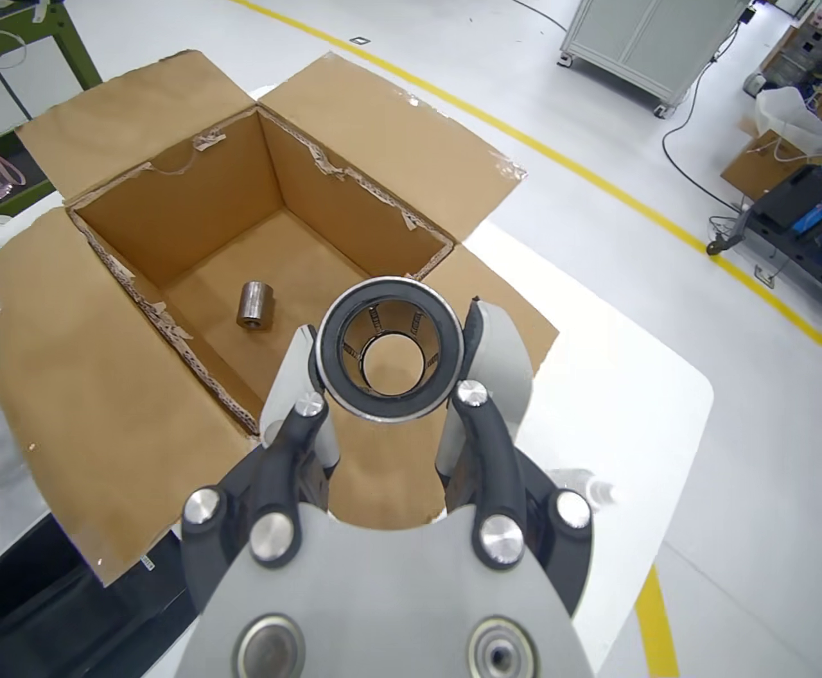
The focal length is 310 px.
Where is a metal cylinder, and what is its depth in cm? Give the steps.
Location: (255, 314)
Edge pixels: (252, 329), (261, 282)
Apparent size = √((261 - 252)² + (329 - 282)²) = 48 px
Real size ≈ 6.0 cm
Distance = focal length · real size / apparent size = 310 · 6.0 / 48 = 38.8 cm
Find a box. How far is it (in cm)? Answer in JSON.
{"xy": [135, 387], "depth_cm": 20.2}
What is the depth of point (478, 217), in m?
0.29
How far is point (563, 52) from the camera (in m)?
2.21
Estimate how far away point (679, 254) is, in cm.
139.2
